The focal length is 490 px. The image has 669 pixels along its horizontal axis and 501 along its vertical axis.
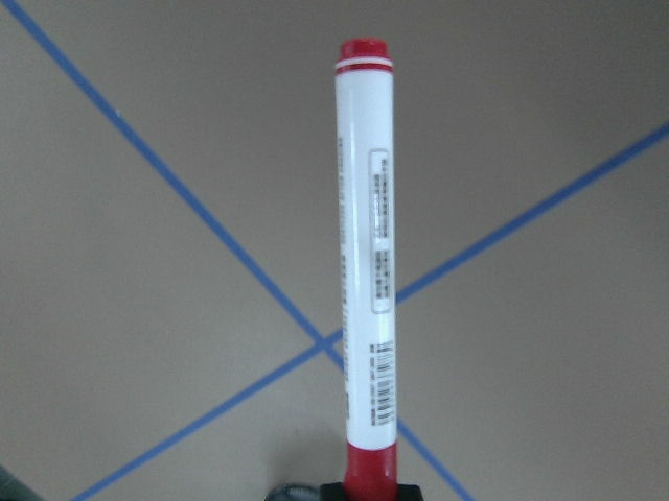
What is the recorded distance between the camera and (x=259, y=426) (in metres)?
0.487

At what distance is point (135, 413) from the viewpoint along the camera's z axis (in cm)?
49.8

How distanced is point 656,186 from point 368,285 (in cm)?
36.0

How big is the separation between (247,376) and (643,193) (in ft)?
1.243

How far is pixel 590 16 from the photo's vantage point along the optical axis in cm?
34.5

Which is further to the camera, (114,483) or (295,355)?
(114,483)

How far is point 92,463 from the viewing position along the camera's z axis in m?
0.528

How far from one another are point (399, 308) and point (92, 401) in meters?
0.329

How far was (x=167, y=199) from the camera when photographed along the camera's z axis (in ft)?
1.357

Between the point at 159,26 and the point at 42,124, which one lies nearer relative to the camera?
the point at 159,26

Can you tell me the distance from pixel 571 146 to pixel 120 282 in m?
0.400

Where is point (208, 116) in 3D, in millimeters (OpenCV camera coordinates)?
(-101, -109, 389)

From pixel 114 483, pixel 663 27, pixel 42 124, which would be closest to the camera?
pixel 663 27

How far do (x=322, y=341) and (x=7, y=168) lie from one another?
31.1 cm

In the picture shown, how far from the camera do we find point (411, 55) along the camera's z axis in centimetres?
36.2

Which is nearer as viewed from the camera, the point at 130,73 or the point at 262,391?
the point at 130,73

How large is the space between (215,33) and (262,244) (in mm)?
171

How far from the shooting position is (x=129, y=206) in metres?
0.418

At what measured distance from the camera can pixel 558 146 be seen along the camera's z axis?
377mm

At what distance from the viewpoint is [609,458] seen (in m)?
0.469

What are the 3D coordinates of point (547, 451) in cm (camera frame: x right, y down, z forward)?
(20.7, 19.4, 47.0)

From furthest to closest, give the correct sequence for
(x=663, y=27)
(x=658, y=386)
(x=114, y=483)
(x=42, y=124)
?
(x=114, y=483) > (x=658, y=386) > (x=42, y=124) > (x=663, y=27)

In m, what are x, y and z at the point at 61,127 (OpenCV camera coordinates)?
(-0.224, -0.102, 0.397)
